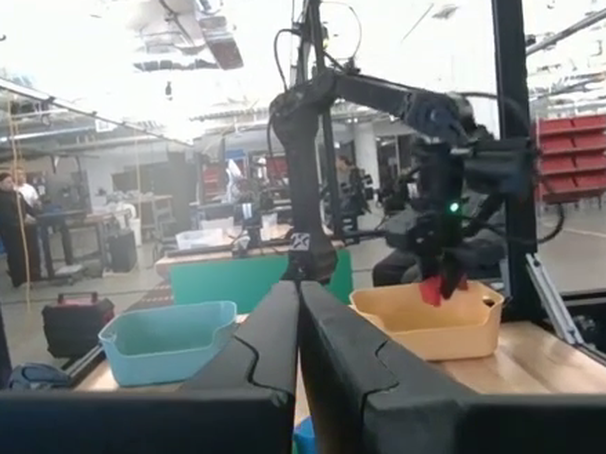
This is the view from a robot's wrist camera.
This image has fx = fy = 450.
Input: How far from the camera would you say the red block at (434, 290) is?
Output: 0.7 m
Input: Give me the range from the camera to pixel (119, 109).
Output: 4.8 m
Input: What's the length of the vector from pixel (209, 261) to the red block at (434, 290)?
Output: 1.2 m
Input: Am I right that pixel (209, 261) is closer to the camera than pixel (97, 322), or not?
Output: yes
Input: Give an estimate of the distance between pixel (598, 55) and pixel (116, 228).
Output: 5.0 m
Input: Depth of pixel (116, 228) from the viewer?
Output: 4.8 m
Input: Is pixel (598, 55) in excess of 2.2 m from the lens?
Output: yes
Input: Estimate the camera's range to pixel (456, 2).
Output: 4.2 m
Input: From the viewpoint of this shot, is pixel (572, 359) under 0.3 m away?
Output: no
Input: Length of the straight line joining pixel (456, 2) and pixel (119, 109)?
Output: 3.5 m
